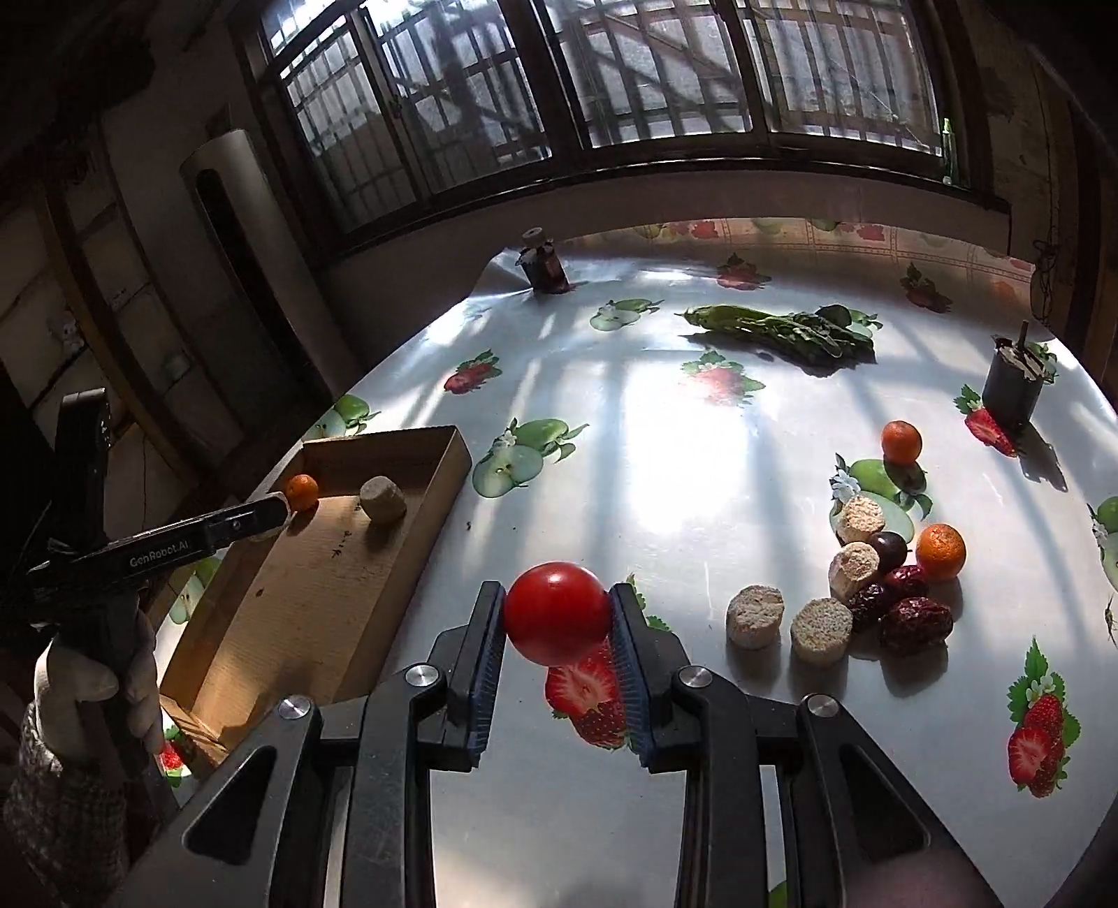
Input: How does the tomato at pixel (557, 606) compare with the orange at pixel (902, 443) in distance from the camera? Choose farther or closer.
A. closer
B. farther
Output: A
Input: The tomato at pixel (557, 606) is where the orange at pixel (902, 443) has to end up. Which way does it move, left or right?
A. left
B. right
Output: A
Input: Where is the tomato at pixel (557, 606) vertically in the frame compared to the orange at pixel (902, 443), up or down?
A. up
B. down
Output: B
Input: Does the tomato at pixel (557, 606) measure less than 1.6 cm in width?
A. Yes
B. No
Output: B
